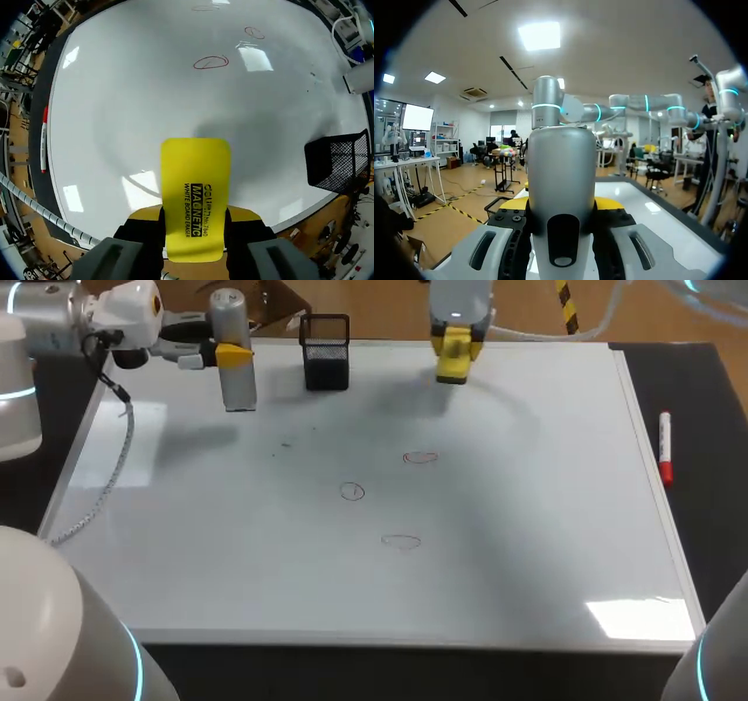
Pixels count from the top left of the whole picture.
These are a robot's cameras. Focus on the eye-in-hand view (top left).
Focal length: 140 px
Input: How much distance separates the camera from the eraser at pixel (195,195)?
Output: Approx. 8.5 cm
Input: Report the point-to-point distance between pixel (212,129) and the eraser at pixel (195,195).
Output: Approx. 10.4 cm
Input: how far away is pixel (201,53) from the camera in this shot
Output: Approx. 18.4 cm
Input: Estimate depth: pixel (77,136).
Output: Approx. 18.5 cm
